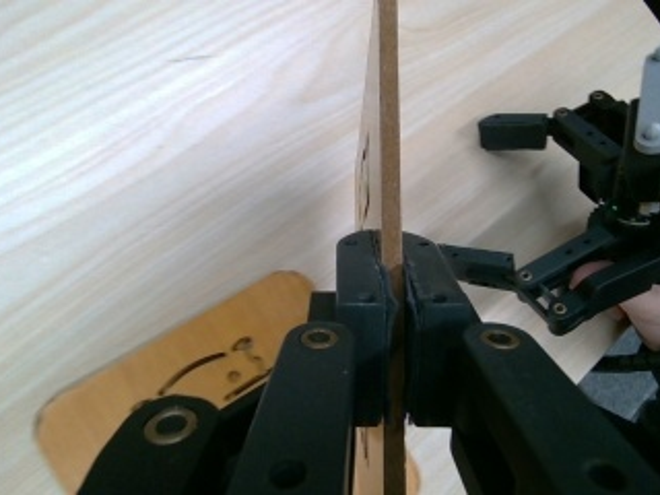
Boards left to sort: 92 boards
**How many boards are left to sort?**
92 boards

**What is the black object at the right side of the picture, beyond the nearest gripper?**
Another robotic gripper

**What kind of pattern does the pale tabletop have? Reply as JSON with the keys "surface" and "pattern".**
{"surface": "tabletop", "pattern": "wood grain"}

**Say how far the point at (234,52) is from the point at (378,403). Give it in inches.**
9.5

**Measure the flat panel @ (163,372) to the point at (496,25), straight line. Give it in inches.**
12.3

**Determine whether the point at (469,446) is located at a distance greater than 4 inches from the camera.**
Nope.

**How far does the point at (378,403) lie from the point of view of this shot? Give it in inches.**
3.2

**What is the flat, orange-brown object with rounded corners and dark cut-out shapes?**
It is a thin wooden board with shapes cut into it.

